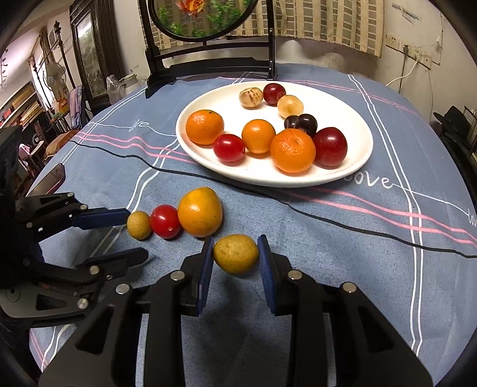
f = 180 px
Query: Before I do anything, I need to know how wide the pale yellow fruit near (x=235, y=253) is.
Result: 1.1 inches.
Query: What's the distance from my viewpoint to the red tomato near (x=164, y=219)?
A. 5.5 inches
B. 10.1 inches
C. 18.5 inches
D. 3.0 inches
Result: A
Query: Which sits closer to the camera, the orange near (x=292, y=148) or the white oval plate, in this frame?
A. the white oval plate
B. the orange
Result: B
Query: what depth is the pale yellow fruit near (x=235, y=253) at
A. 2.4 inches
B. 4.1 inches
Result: B
